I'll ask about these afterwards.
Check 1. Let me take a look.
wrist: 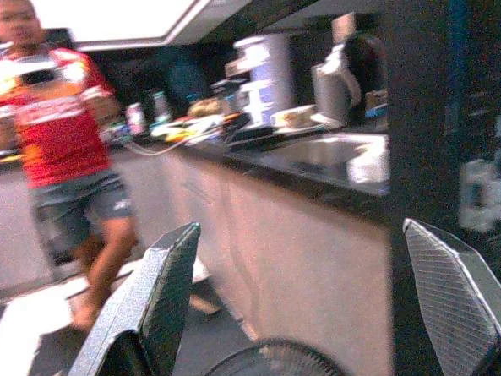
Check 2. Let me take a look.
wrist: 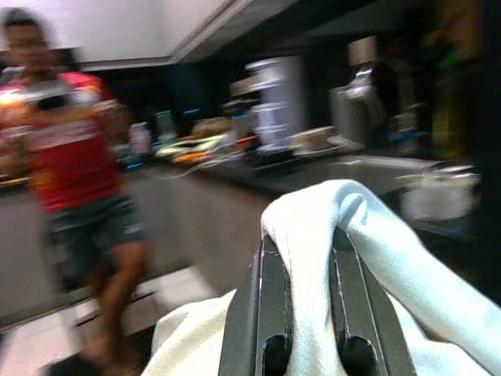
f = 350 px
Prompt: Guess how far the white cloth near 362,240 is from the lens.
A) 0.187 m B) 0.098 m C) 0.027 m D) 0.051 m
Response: B) 0.098 m

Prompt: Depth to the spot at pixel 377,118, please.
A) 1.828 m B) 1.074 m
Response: B) 1.074 m

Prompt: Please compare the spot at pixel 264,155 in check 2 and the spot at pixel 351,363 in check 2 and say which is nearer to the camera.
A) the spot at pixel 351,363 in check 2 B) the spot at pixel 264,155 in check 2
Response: A) the spot at pixel 351,363 in check 2

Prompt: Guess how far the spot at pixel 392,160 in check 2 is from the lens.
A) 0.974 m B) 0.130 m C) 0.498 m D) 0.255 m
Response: A) 0.974 m

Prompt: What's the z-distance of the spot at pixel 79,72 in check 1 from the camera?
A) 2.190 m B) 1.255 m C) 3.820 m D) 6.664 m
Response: B) 1.255 m

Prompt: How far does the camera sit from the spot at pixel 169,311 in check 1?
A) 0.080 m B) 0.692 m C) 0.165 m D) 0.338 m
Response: A) 0.080 m

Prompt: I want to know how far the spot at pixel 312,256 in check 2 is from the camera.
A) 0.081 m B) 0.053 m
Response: A) 0.081 m

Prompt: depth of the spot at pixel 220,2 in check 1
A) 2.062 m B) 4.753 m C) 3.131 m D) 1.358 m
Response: D) 1.358 m

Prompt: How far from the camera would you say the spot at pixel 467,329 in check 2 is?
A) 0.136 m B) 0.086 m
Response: B) 0.086 m

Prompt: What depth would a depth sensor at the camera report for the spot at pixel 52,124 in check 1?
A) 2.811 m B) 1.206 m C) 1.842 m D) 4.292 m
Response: B) 1.206 m

